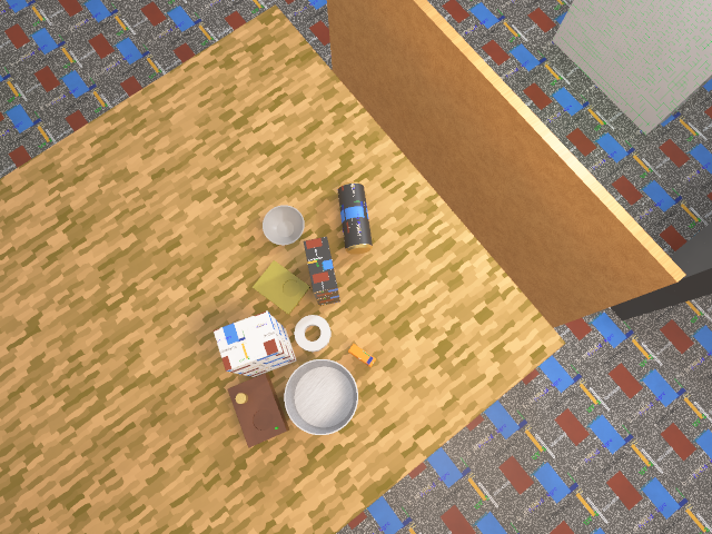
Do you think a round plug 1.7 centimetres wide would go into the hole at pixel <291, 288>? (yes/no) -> Yes.
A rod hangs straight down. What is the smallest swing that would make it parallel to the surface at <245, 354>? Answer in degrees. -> 90°.
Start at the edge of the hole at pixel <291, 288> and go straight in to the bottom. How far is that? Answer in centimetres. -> 0.5 centimetres.
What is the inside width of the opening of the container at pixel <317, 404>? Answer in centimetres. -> 12.2 centimetres.
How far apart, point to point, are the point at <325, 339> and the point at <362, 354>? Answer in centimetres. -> 7.5 centimetres.
